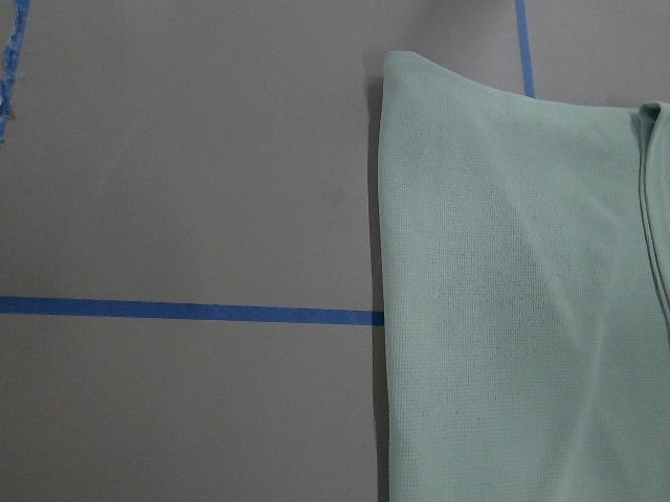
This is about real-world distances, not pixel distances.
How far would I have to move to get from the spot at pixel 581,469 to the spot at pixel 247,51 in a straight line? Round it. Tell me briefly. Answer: approx 39 cm
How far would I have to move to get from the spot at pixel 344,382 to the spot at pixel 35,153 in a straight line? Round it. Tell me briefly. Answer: approx 24 cm
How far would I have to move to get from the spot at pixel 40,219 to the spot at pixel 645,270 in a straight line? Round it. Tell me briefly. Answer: approx 45 cm
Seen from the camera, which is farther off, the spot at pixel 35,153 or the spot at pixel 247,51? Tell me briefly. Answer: The spot at pixel 247,51 sits farther back.
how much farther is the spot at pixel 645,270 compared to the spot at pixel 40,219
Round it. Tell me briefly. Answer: Just about 11 cm.
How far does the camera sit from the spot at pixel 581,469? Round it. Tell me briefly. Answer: The spot at pixel 581,469 sits about 34 cm away.
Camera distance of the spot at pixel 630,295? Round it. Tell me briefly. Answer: 39 cm from the camera.
